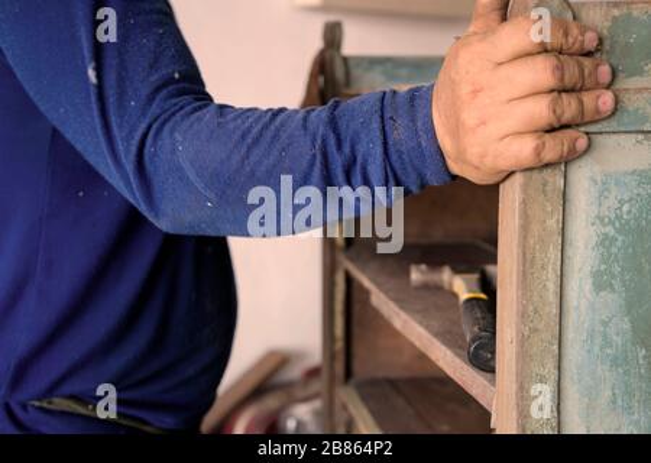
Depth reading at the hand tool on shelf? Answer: That's 1.40 metres.
